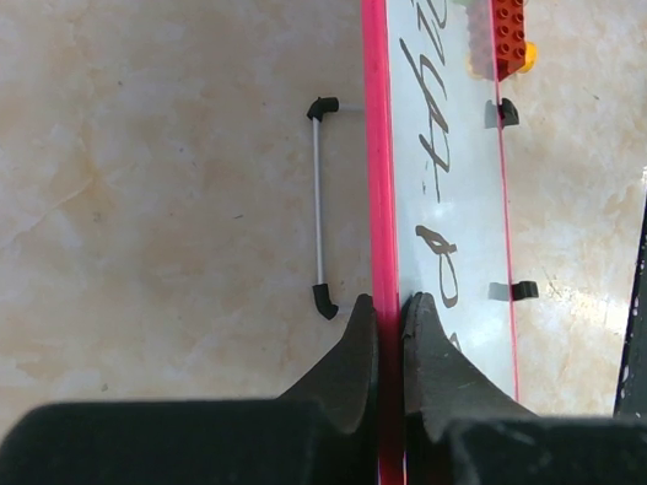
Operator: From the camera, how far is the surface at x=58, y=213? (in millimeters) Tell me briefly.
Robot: Its depth is about 336 millimeters.
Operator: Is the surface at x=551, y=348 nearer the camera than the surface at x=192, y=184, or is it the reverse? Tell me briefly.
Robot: The nearer one is the surface at x=192, y=184.
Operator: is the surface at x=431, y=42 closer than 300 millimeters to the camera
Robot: Yes.
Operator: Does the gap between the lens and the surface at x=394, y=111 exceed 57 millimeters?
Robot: Yes.
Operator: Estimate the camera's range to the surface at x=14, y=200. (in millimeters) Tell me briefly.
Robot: Maybe 331 millimeters.
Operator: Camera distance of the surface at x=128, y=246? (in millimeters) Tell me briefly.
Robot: Looks like 344 millimeters.
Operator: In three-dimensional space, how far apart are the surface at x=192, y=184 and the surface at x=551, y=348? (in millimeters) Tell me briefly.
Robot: That's roughly 313 millimeters.
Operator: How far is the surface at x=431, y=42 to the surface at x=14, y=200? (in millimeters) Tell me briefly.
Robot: It's about 263 millimeters.
